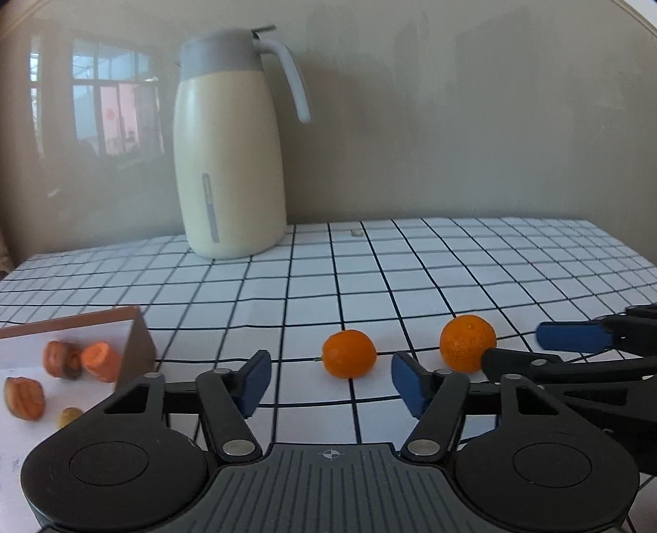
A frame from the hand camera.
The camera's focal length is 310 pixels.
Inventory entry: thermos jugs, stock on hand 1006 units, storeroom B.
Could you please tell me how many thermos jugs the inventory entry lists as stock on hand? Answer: The entry lists 1006 units of thermos jugs on hand.
Seen from the camera, which is farther off, pixel x=101, y=189 or pixel x=387, y=361? Answer: Pixel x=101, y=189 is the farther one.
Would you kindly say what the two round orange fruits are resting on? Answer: A white surface with a dark grid
Let me know the depth of the cream thermos jug at x=229, y=159. I need it in cm. Answer: The cream thermos jug at x=229, y=159 sits about 31.4 centimetres away.
Tell me the distance between the camera and the brown cardboard box at x=136, y=348. I need it in cm. Answer: The camera is 17.7 centimetres from the brown cardboard box at x=136, y=348.
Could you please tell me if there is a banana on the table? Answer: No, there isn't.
farther from camera: pixel x=456, y=485 than the smaller orange at x=350, y=354? (yes/no) Answer: No.
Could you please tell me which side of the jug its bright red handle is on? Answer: The handle is on the right side, but it is grey rather than bright red.
